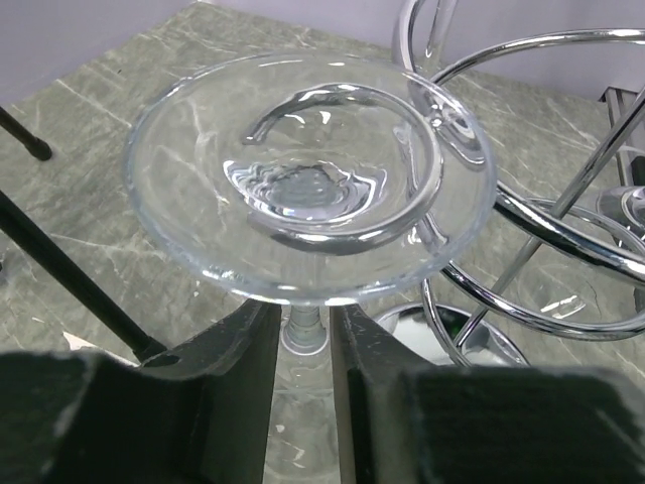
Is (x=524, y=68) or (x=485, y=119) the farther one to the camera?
(x=524, y=68)

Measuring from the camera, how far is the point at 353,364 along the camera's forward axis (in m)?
0.08

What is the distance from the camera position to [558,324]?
0.409 feet

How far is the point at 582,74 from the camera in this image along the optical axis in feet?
1.98

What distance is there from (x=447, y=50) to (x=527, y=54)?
0.12 meters

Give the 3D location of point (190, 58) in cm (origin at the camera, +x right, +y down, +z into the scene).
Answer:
(-18.9, -27.0, 57.0)

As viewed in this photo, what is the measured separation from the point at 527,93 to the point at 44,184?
2.085 ft

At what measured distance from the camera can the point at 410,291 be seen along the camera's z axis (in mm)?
341

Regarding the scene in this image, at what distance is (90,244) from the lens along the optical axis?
1.136ft

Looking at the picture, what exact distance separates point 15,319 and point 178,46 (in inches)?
18.20

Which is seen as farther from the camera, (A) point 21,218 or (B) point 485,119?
(B) point 485,119

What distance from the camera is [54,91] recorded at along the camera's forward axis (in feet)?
1.62

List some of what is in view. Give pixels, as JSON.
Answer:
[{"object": "hanging wine glass", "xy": [303, 182]}]

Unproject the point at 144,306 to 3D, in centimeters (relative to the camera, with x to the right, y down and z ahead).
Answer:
(-14.1, 4.9, 31.3)

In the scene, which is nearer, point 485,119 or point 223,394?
point 223,394

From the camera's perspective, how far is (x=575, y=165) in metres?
0.47

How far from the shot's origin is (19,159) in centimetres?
40.8

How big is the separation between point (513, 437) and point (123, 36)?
0.72 m
